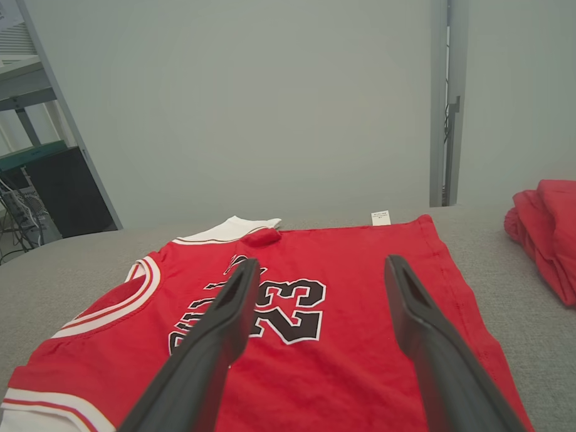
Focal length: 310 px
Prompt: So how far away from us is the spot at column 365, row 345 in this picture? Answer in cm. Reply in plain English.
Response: About 23.7 cm from the camera.

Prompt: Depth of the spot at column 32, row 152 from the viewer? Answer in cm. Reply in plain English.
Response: It's roughly 140.6 cm from the lens.

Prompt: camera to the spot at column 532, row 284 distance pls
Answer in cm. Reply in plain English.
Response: I'd say 26.7 cm.

